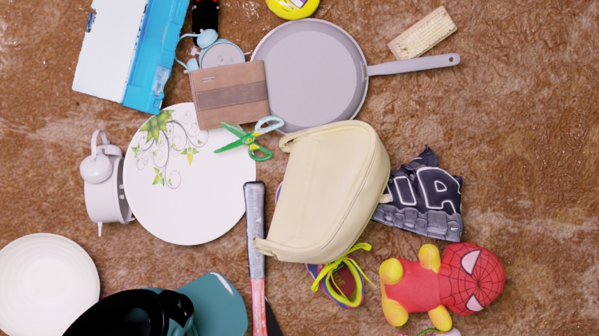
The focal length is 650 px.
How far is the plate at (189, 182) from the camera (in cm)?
105.5
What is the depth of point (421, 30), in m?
1.081
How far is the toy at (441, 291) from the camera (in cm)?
110.1
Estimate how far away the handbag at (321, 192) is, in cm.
101.5
